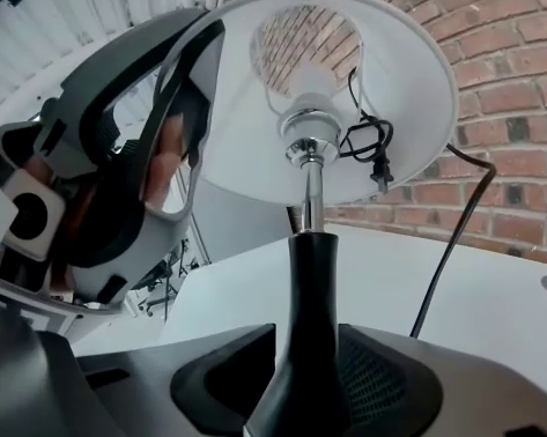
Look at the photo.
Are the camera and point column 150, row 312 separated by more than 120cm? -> yep
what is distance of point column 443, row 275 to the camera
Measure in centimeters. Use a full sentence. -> The distance from the camera to point column 443, row 275 is 19.7cm.
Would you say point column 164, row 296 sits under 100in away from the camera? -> yep
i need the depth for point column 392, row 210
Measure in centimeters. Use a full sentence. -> The distance between the lens and point column 392, row 210 is 43.0cm.
